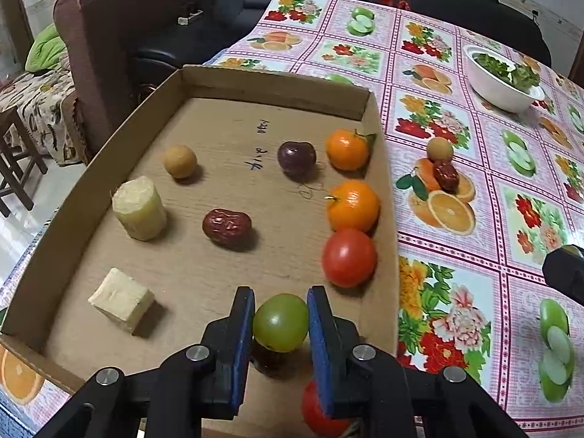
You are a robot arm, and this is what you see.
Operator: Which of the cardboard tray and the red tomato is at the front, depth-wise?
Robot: The red tomato, I think.
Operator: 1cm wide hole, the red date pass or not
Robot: no
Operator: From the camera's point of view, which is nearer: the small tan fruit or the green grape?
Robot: It's the green grape.
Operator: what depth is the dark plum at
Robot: I'd say 22.0cm.
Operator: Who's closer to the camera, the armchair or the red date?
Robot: It's the red date.
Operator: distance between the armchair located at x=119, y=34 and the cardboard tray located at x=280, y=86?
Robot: Roughly 118.3cm.
